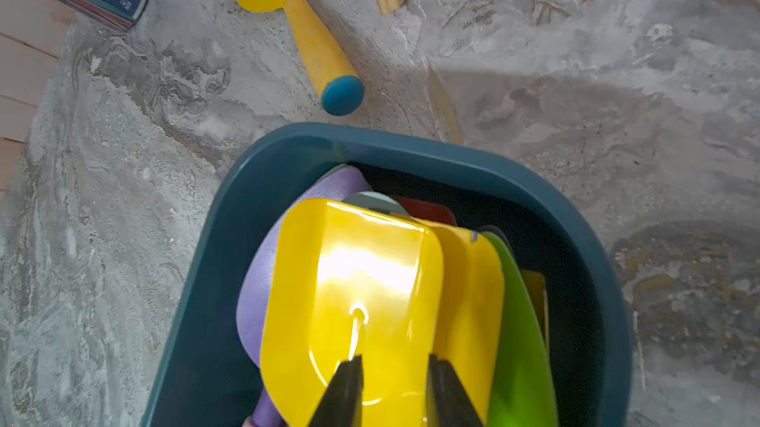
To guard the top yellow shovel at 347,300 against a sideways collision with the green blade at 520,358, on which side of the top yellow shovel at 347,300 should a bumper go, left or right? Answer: right
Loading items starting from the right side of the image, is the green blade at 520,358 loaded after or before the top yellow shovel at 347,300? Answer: before
